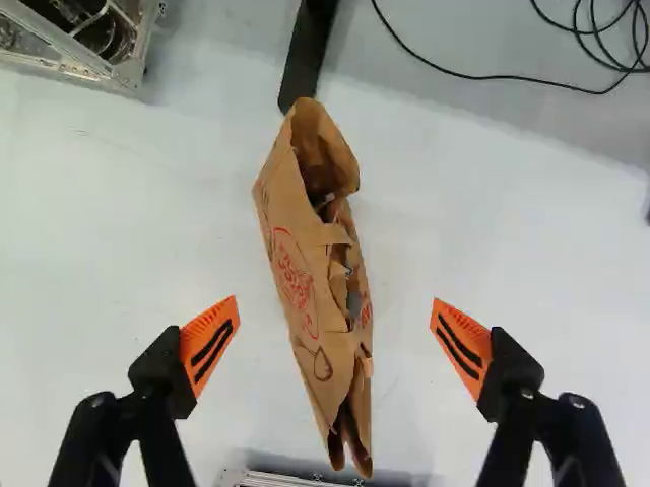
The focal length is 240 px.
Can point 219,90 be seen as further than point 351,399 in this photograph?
Yes

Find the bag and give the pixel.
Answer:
[316, 294]

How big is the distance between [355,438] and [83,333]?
0.708 metres

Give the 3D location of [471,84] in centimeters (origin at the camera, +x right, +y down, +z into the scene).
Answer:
(29.3, -36.2, 50.8)

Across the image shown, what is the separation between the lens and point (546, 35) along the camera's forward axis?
19.53 inches

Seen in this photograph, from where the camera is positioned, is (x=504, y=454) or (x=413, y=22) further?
(x=413, y=22)

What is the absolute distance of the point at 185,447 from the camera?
60.1 centimetres

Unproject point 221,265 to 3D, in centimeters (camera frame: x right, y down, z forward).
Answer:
(-25.7, 2.6, 55.0)

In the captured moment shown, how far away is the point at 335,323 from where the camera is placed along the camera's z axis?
25.2cm

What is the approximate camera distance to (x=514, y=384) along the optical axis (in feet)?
0.365

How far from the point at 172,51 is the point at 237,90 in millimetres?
163

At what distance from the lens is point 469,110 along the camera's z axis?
513 mm

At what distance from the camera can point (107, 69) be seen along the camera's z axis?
0.379 meters

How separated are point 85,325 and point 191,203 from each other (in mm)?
402

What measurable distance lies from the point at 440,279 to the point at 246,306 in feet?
1.482

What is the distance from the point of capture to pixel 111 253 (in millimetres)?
548

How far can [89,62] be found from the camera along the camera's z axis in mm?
348

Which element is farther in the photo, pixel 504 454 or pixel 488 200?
pixel 488 200
